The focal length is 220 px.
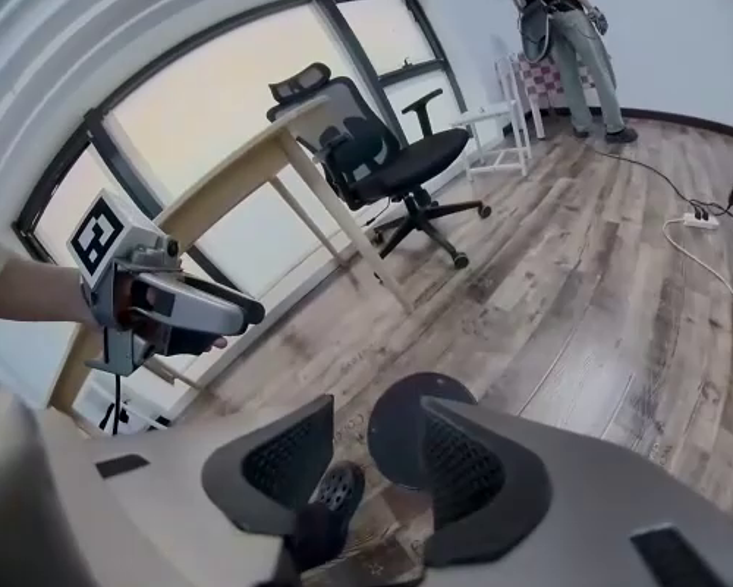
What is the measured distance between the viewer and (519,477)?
40 mm

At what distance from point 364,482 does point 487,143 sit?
249.1cm

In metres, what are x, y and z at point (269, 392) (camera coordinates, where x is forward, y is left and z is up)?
(0.925, 0.451, -0.454)

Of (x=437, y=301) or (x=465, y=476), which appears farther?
(x=437, y=301)

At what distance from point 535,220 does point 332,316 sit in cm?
107.7

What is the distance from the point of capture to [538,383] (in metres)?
0.454

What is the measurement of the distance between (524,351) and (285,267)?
1.518 metres

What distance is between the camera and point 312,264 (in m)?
1.444

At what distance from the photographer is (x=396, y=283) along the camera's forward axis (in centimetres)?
78.8

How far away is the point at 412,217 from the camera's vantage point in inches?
41.31

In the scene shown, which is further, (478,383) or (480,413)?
(478,383)

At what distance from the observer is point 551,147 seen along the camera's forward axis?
1205 mm

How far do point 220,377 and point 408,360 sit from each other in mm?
1217

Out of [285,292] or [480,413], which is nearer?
[480,413]

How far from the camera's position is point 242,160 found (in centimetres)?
41.6

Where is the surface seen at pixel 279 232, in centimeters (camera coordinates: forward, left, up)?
(146.9, 61.1, 42.6)

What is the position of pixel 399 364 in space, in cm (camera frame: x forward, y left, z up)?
(71.9, -11.0, -24.0)

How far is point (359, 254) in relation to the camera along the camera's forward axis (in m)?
1.402

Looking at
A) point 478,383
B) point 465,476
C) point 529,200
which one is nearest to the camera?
point 465,476

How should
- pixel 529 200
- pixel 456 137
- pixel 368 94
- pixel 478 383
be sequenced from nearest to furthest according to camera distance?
pixel 478 383 → pixel 456 137 → pixel 529 200 → pixel 368 94

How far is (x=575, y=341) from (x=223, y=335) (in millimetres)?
755

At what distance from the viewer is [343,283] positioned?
1247mm

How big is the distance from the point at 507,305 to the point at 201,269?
5.437 ft
